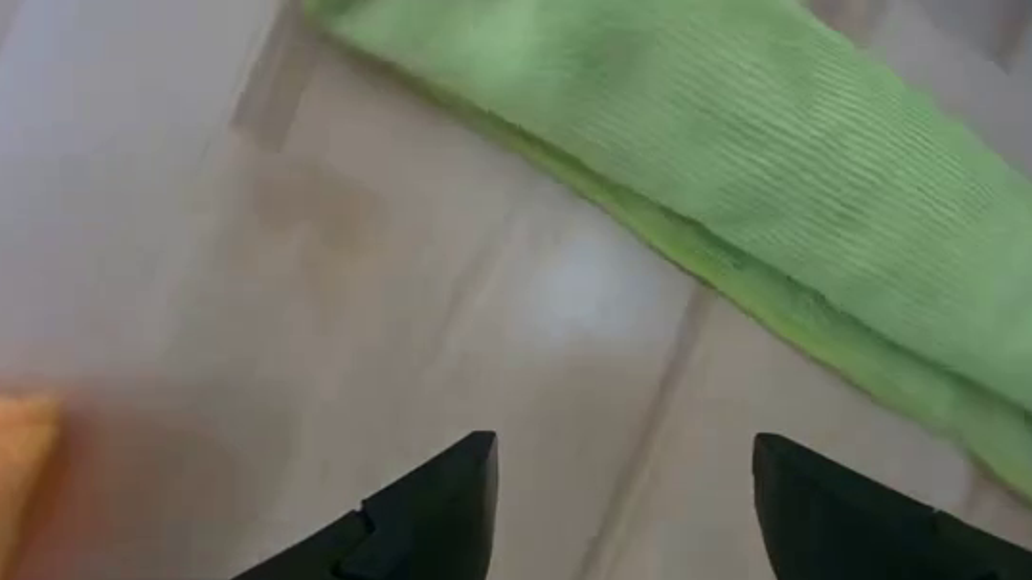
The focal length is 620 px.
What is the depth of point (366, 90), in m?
0.142
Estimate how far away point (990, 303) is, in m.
0.153
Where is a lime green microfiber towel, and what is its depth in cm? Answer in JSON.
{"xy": [787, 171], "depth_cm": 14.2}
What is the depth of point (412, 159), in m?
0.145
